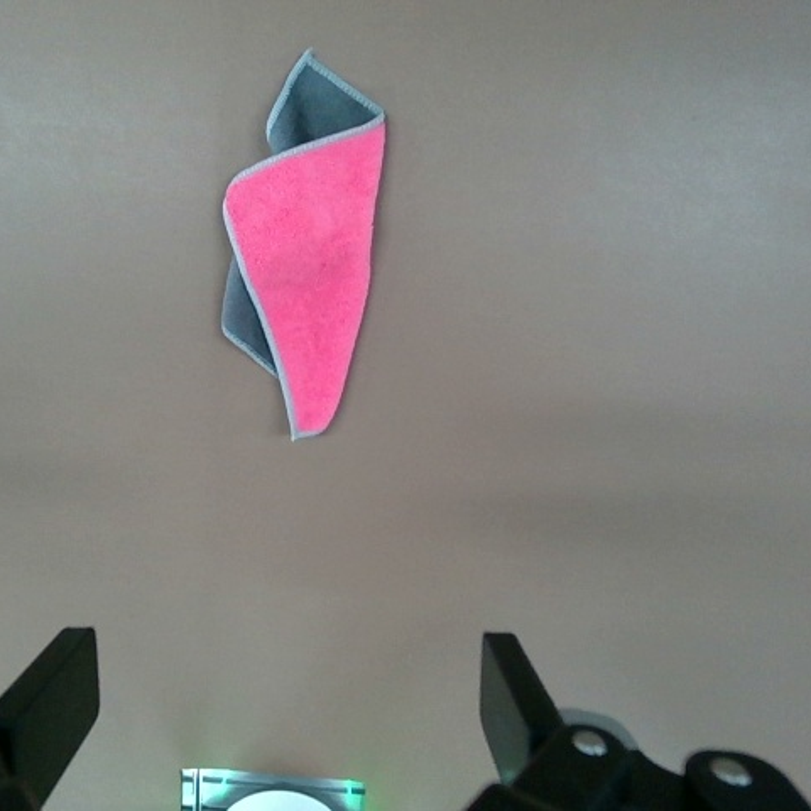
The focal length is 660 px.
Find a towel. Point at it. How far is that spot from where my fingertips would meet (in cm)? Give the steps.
Where the fingertips would meet: pixel (295, 646), depth ≈ 16.4 cm
Towel: pixel (298, 212), depth ≈ 53.1 cm
Forward = object depth - fingertip depth = 53.1 - 16.4 = 36.7 cm
Right of the fingertips ≈ -2.2 cm
Down from the fingertips ≈ -21.9 cm
Straight-line distance = √(forward² + right² + down²) = √(36.7² + (-2.2)² + (-21.9)²) = 42.8 cm
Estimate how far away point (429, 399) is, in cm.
58.6
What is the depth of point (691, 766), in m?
0.10
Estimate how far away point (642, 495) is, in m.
0.60
